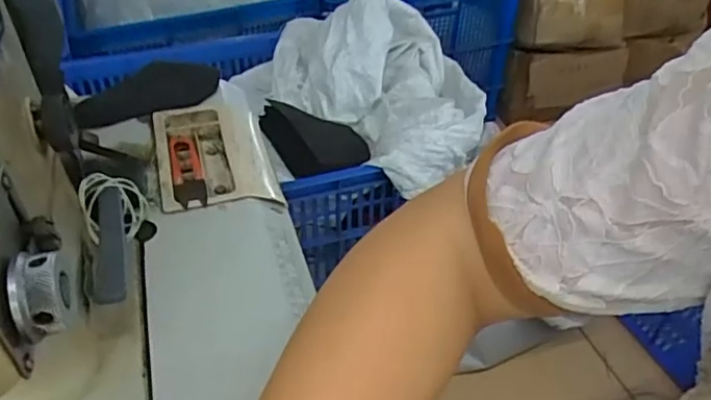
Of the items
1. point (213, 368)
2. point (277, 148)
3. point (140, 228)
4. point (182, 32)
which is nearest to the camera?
point (213, 368)

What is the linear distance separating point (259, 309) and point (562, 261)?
233 millimetres

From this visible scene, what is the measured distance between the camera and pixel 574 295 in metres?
0.280

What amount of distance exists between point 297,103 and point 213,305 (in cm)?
44.6

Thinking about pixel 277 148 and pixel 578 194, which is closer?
pixel 578 194

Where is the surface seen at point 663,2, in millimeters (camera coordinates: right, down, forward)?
(882, -565, 1713)

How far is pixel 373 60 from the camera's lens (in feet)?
2.660

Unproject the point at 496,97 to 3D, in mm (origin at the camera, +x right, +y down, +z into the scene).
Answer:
(386, -282, 1647)

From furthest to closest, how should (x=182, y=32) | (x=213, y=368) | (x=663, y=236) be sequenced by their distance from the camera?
(x=182, y=32) > (x=213, y=368) > (x=663, y=236)

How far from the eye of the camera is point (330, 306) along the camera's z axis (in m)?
0.304

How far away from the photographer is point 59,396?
0.373m

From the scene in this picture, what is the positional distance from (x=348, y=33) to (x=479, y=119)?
212 millimetres

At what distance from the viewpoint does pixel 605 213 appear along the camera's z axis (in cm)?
26.3

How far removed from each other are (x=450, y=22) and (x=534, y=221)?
4.180 feet

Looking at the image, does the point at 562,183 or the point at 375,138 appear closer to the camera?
the point at 562,183

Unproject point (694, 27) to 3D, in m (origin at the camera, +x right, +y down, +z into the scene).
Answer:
(1.047, -0.532, 1.849)

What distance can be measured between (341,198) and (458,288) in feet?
1.573

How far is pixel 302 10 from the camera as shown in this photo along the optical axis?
1313 millimetres

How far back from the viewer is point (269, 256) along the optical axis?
47.1 cm

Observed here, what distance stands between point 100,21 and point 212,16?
25.2 centimetres

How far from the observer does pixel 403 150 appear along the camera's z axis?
74.6cm

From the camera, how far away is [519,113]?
1686 mm
